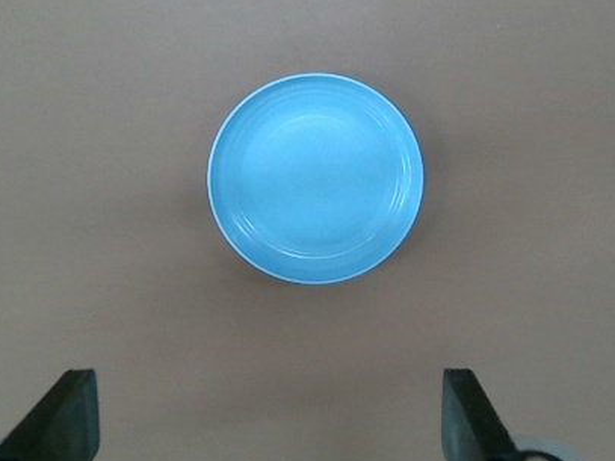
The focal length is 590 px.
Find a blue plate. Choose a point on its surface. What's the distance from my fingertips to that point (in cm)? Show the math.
Where the fingertips would meet: pixel (271, 382), depth ≈ 16.4 cm
Blue plate: pixel (315, 177), depth ≈ 55.6 cm
Ahead = object depth − fingertip depth = 55.6 − 16.4 = 39.2 cm
Right of the fingertips ≈ 1.7 cm
Down from the fingertips ≈ -4.6 cm
Distance = √(ahead² + right² + down²) = √(39.2² + 1.7² + (-4.6)²) = 39.5 cm
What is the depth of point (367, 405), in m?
0.601
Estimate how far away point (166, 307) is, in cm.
57.8
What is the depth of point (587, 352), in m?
0.598
